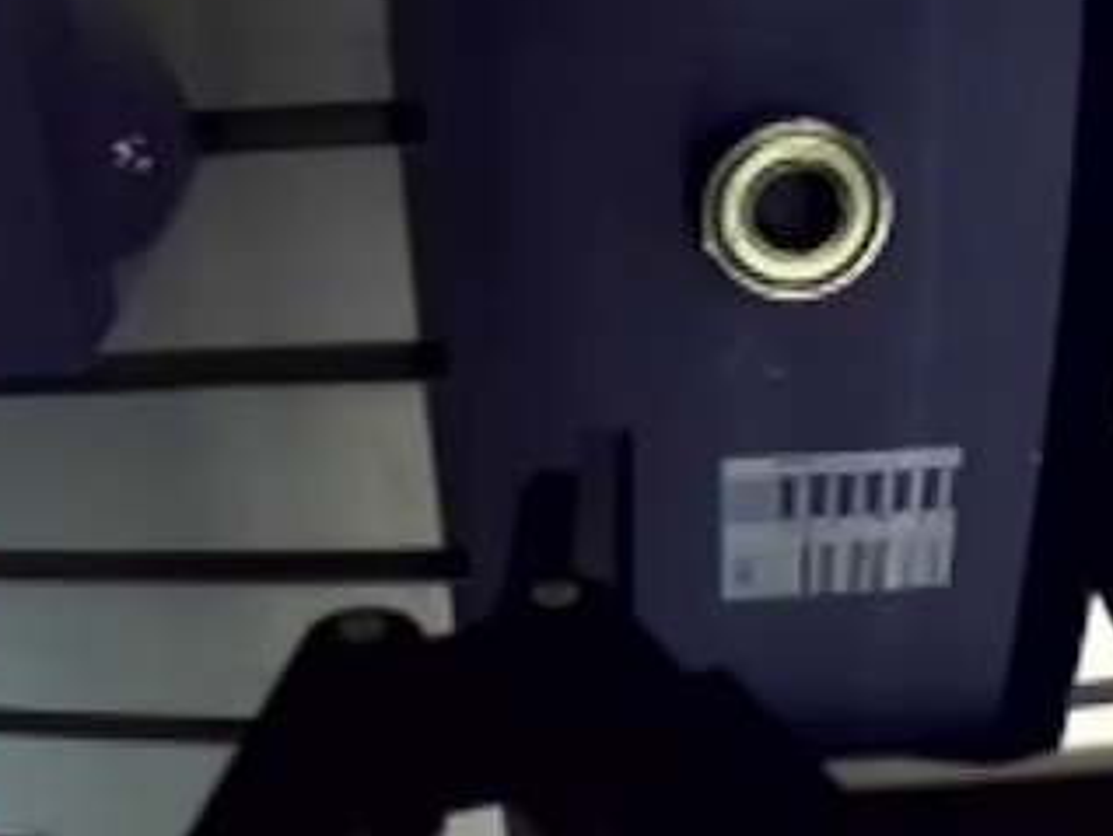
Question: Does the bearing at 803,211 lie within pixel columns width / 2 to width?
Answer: yes

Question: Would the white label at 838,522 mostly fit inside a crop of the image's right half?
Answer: yes

